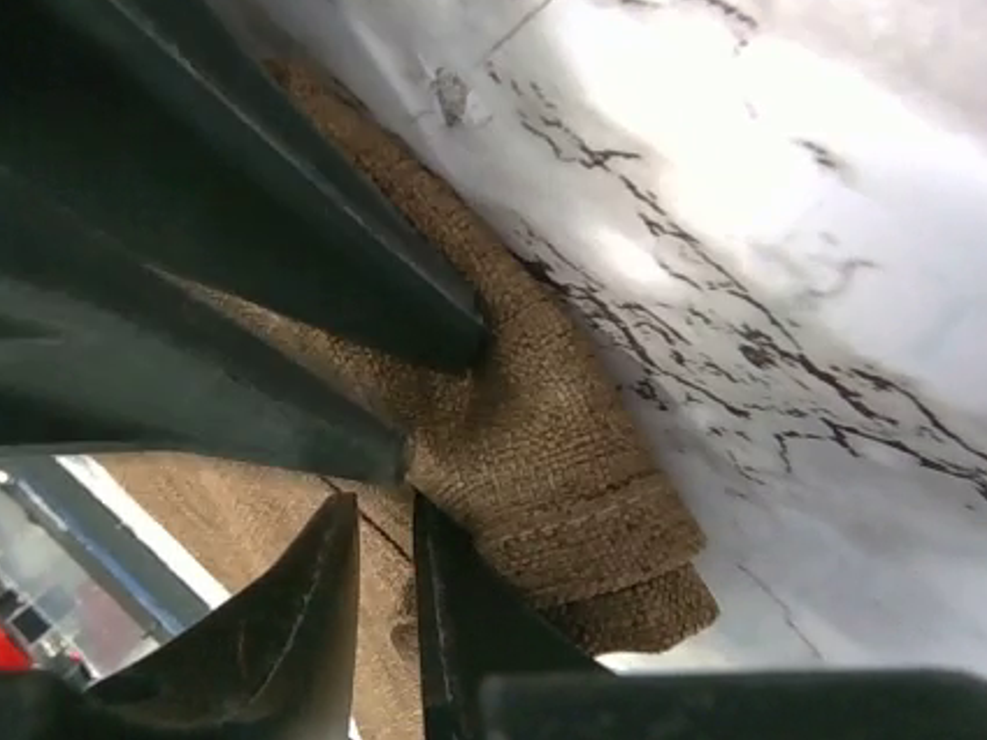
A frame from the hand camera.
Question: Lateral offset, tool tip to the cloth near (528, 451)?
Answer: 1.8 cm right

